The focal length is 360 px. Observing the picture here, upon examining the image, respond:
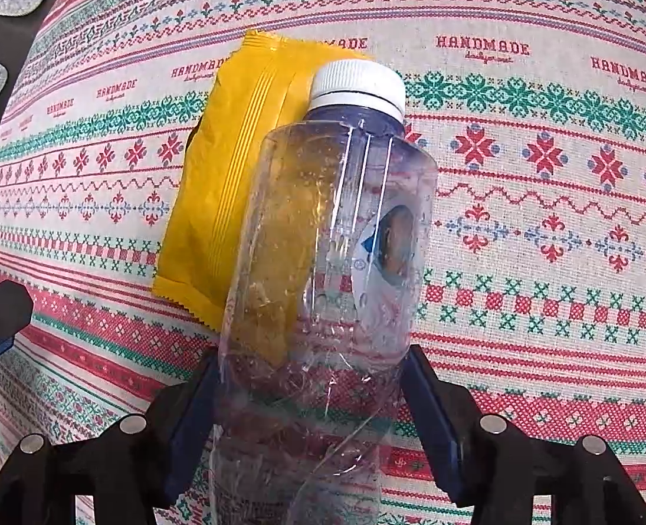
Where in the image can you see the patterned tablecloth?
(581, 209)

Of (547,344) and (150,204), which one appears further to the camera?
(150,204)

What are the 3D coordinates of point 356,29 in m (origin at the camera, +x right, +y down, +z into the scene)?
(0.016, -0.107, 0.142)

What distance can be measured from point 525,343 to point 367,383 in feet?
0.21

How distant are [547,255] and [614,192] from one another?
4.2 cm

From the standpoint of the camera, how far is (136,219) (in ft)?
0.58

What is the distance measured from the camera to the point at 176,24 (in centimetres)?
17.3

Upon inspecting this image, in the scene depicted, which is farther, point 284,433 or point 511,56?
point 511,56

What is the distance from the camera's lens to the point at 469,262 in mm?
124

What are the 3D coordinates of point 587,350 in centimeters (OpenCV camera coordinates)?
(9.9, 3.2, 10.7)

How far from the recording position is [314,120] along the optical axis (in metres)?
0.10

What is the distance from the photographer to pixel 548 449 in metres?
0.07

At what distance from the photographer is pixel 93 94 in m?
0.20

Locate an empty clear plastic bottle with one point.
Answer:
(333, 256)

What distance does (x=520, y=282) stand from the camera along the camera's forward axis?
0.12m

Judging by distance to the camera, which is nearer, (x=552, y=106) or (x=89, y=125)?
(x=552, y=106)

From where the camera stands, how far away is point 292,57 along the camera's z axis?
136mm

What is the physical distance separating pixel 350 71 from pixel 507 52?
0.08 m

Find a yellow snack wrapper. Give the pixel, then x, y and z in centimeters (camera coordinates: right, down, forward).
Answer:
(233, 186), at (-3.5, -3.0, 13.7)

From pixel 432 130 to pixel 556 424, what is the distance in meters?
0.12
